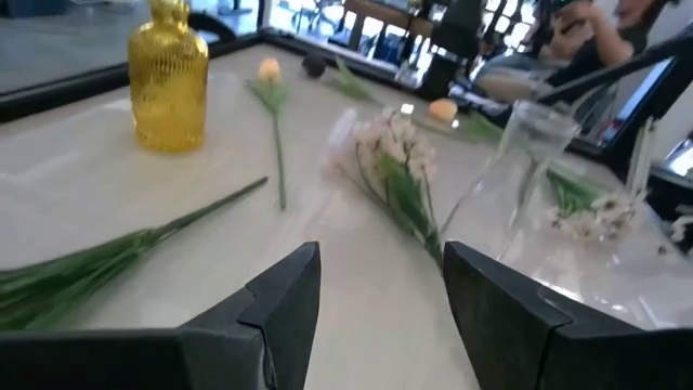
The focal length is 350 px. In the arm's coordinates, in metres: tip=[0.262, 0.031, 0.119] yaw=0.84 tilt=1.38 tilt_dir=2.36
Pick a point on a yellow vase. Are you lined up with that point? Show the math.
Yellow vase: pixel (168, 79)
Spot straight below the gripper: below the picture
Offset right in the picture ≈ -0.163 m
Offset up in the picture ≈ 0.226 m
Picture right, in the arm's axes = (cos(yaw), sin(yaw)) = (cos(0.84), sin(0.84)) = (0.667, 0.745)
Picture up, in the arm's axes = (-sin(yaw), cos(yaw)) = (-0.745, 0.667)
Move = offset right × picture right + offset up × picture up = -0.163 × (0.667, 0.745) + 0.226 × (-0.745, 0.667) = (-0.277, 0.029) m
Goal = tip + move = (0.262, 0.031) + (-0.277, 0.029) = (-0.015, 0.060) m
Length of the move = √((-0.277)² + 0.029²) = 0.279 m
Lined up (within 0.02 m)? 0.279 ≥ 0.02, so no
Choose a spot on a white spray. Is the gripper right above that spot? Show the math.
White spray: pixel (392, 172)
Spot straight below the gripper: below the picture
Offset right in the picture ≈ 0.059 m
Offset up in the picture ≈ 0.247 m
Picture right, in the arm's axes = (cos(yaw), sin(yaw)) = (cos(0.84), sin(0.84)) = (0.667, 0.745)
Picture up, in the arm's axes = (-sin(yaw), cos(yaw)) = (-0.745, 0.667)
Move = offset right × picture right + offset up × picture up = 0.059 × (0.667, 0.745) + 0.247 × (-0.745, 0.667) = (-0.145, 0.209) m
Goal = tip + move = (0.262, 0.031) + (-0.145, 0.209) = (0.117, 0.240) m
Length of the move = √((-0.145)² + 0.209²) = 0.254 m
Lined up (within 0.02 m)? 0.254 ≥ 0.02, so no
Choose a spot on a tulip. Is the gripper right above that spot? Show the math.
Tulip: pixel (274, 108)
Spot straight below the gripper: below the picture
Offset right in the picture ≈ -0.091 m
Offset up in the picture ≈ 0.391 m
Picture right, in the arm's axes = (cos(yaw), sin(yaw)) = (cos(0.84), sin(0.84)) = (0.667, 0.745)
Picture up, in the arm's axes = (-sin(yaw), cos(yaw)) = (-0.745, 0.667)
Move = offset right × picture right + offset up × picture up = -0.091 × (0.667, 0.745) + 0.391 × (-0.745, 0.667) = (-0.352, 0.193) m
Goal = tip + move = (0.262, 0.031) + (-0.352, 0.193) = (-0.090, 0.224) m
Length of the move = √((-0.352)² + 0.193²) = 0.401 m
Lined up (within 0.02 m)? 0.401 ≥ 0.02, so no
